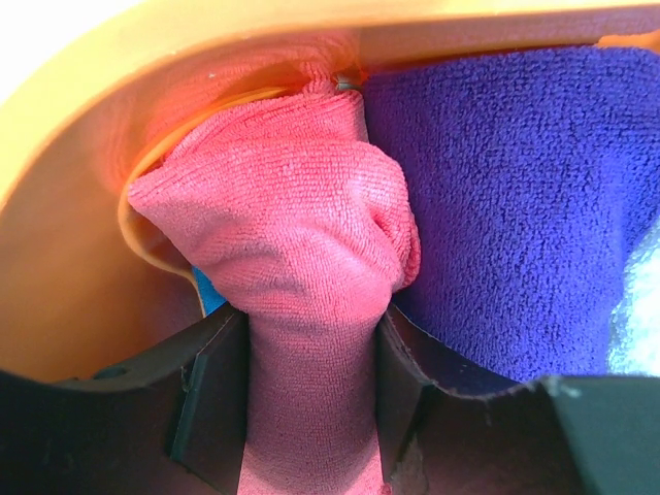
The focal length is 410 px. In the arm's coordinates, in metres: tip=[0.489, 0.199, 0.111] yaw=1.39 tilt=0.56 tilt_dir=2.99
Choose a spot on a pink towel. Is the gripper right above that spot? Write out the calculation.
Pink towel: at (275, 198)
Spot straight below the gripper: (314, 298)
Error right in the picture ≈ -0.006 m
Error up in the picture ≈ 0.045 m
Picture right, in the arm's axes = (cos(yaw), sin(yaw)) = (cos(1.39), sin(1.39)) = (0.180, 0.984)
Picture up, in the arm's axes = (-sin(yaw), cos(yaw)) = (-0.984, 0.180)
Move = error right × picture right + error up × picture up = -0.006 × (0.180, 0.984) + 0.045 × (-0.984, 0.180) = (-0.045, 0.002) m
Goal = tip + move = (0.489, 0.199) + (-0.045, 0.002) = (0.444, 0.201) m
Distance to move = √((-0.045)² + 0.002²) = 0.045 m
Lined up (within 0.02 m)? 0.045 ≥ 0.02, so no
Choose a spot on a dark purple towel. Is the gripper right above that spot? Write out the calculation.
Dark purple towel: at (526, 150)
Spot straight below the gripper: (314, 298)
Error right in the picture ≈ 0.050 m
Error up in the picture ≈ 0.057 m
Picture right, in the arm's axes = (cos(yaw), sin(yaw)) = (cos(1.39), sin(1.39)) = (0.180, 0.984)
Picture up, in the arm's axes = (-sin(yaw), cos(yaw)) = (-0.984, 0.180)
Move = error right × picture right + error up × picture up = 0.050 × (0.180, 0.984) + 0.057 × (-0.984, 0.180) = (-0.047, 0.059) m
Goal = tip + move = (0.489, 0.199) + (-0.047, 0.059) = (0.442, 0.258) m
Distance to move = √((-0.047)² + 0.059²) = 0.075 m
Lined up (within 0.02 m)? 0.075 ≥ 0.02, so no
